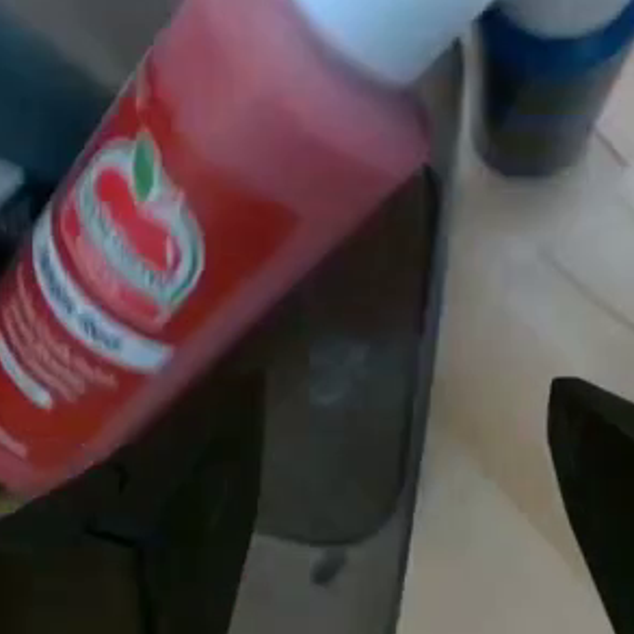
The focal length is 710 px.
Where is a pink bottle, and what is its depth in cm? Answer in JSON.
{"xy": [260, 139], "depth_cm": 10.8}
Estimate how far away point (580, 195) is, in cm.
19.5
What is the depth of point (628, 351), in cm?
18.8
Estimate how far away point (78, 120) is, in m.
0.15
